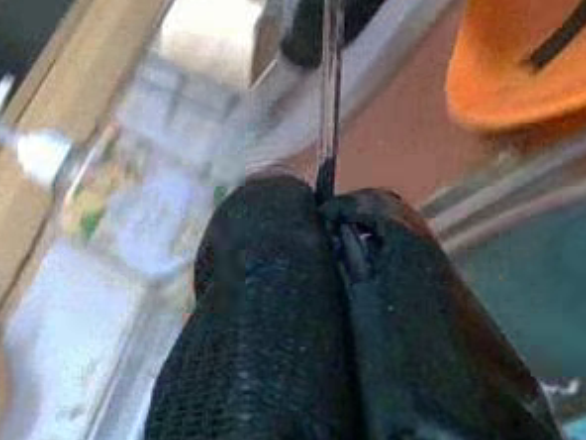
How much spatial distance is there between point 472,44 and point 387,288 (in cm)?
26.5

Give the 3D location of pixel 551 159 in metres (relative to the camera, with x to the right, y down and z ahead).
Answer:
(0.080, -0.019, 0.251)

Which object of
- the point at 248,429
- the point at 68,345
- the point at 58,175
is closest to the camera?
the point at 248,429

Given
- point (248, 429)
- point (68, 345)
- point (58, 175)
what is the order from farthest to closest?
1. point (68, 345)
2. point (58, 175)
3. point (248, 429)

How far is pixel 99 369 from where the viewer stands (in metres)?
0.548

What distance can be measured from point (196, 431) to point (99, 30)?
0.662 m

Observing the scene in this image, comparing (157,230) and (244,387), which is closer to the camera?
(244,387)

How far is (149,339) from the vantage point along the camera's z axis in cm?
54.6

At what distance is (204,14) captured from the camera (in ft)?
1.787

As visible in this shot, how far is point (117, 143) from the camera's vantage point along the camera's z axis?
1.500 ft

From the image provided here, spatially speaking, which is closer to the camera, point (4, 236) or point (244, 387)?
point (244, 387)

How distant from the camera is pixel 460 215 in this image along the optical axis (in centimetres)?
28.9

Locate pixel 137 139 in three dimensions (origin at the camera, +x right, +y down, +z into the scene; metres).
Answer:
(-0.093, -0.047, 0.468)

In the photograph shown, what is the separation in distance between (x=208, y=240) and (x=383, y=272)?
0.065ft

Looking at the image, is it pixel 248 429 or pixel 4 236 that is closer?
pixel 248 429

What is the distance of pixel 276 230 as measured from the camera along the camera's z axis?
7.8 centimetres

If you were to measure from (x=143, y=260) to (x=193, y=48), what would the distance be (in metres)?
0.176

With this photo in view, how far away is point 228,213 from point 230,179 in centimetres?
48.2

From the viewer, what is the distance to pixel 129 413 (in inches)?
20.14

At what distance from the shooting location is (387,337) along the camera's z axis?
67mm

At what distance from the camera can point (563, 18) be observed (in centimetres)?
28.7

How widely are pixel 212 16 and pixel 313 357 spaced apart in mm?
505

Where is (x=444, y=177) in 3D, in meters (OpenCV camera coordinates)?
(0.060, -0.017, 0.321)
